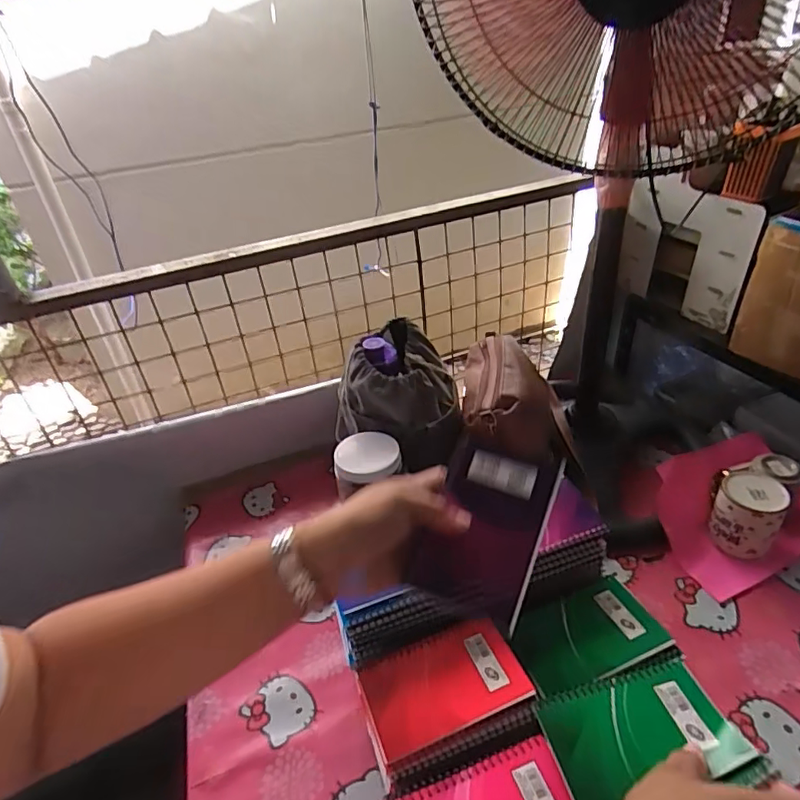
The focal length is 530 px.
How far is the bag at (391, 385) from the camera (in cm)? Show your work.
Opposite edges: (401, 317), (401, 472)
Real size ≈ 24.8 cm
Size in the image = 472 − 317 = 155 px
Depth = focal length × real size / size in the image = 530 × 24.8 / 155 = 84.8 cm
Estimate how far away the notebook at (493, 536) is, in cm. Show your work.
Opposite edges: (502, 453), (453, 612)
Real size ≈ 12.3 cm
Size in the image = √((502 − 453)² + (612 − 453)²) = 166 px
Depth = focal length × real size / size in the image = 530 × 12.3 / 166 = 39.3 cm
